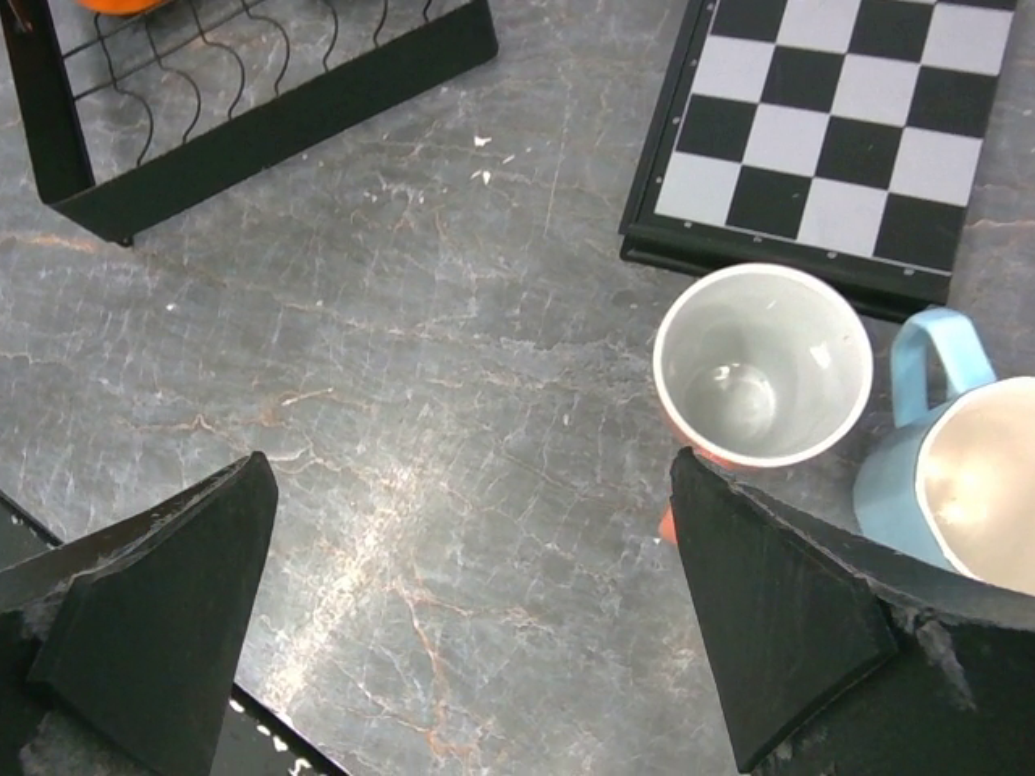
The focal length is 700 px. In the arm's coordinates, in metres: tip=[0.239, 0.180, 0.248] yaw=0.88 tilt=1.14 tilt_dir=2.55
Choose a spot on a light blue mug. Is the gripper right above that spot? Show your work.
Light blue mug: pixel (1013, 480)
Where the gripper would land: (566, 525)
Error right in the image ≈ 0.203 m
Error up in the image ≈ 0.016 m
Image right, in the arm's axes = (cos(yaw), sin(yaw)) = (cos(0.88), sin(0.88)) = (0.637, 0.771)
Image up, in the arm's axes = (-sin(yaw), cos(yaw)) = (-0.771, 0.637)
Move = error right * image right + error up * image up = 0.203 * (0.637, 0.771) + 0.016 * (-0.771, 0.637) = (0.117, 0.167) m
Goal = tip + move = (0.239, 0.180) + (0.117, 0.167) = (0.356, 0.347) m
Distance to move = sqrt(0.117^2 + 0.167^2) = 0.204 m
Lined up (within 0.02 m)? 0.204 >= 0.02, so no
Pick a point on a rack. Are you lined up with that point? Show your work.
Rack: pixel (180, 96)
Where the gripper would land: (566, 525)
Error right in the image ≈ -0.252 m
Error up in the image ≈ 0.290 m
Image right, in the arm's axes = (cos(yaw), sin(yaw)) = (cos(0.88), sin(0.88)) = (0.637, 0.771)
Image up, in the arm's axes = (-sin(yaw), cos(yaw)) = (-0.771, 0.637)
Move = error right * image right + error up * image up = -0.252 * (0.637, 0.771) + 0.290 * (-0.771, 0.637) = (-0.384, -0.010) m
Goal = tip + move = (0.239, 0.180) + (-0.384, -0.010) = (-0.145, 0.170) m
Distance to move = sqrt((-0.384)^2 + (-0.010)^2) = 0.384 m
Lined up (within 0.02 m)? 0.384 >= 0.02, so no
